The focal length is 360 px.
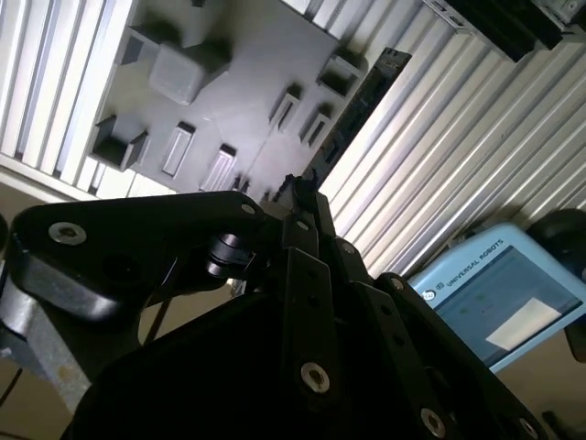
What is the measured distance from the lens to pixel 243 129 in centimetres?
36.7

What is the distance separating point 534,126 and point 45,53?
1.611ft

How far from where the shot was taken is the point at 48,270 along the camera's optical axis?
0.064 m

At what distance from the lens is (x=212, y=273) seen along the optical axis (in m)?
0.105

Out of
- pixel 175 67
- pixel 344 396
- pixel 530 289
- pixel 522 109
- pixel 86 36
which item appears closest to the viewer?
pixel 344 396

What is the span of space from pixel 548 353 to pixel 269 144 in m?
2.087

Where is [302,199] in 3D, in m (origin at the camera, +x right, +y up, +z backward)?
(0.004, 0.008, -0.146)

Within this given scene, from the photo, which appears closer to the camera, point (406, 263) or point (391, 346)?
point (391, 346)

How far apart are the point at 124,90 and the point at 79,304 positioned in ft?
1.112

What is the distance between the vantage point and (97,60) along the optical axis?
0.340 meters

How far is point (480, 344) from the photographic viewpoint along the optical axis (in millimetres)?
489

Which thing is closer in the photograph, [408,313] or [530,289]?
[408,313]

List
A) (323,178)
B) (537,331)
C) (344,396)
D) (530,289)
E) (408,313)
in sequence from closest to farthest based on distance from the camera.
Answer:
(344,396) < (408,313) < (323,178) < (530,289) < (537,331)

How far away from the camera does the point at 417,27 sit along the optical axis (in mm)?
330

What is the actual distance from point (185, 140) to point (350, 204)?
193 millimetres

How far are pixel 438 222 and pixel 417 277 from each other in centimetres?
7.0

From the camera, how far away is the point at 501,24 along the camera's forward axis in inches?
7.99

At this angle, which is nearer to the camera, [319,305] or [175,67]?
[319,305]

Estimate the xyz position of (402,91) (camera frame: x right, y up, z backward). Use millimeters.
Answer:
(109, 127, -356)

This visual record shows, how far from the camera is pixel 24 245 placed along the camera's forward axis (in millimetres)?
64

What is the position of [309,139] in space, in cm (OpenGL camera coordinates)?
(1.7, 8.0, -36.3)

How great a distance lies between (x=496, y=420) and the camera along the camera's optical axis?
7.4cm

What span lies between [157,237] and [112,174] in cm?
36.0
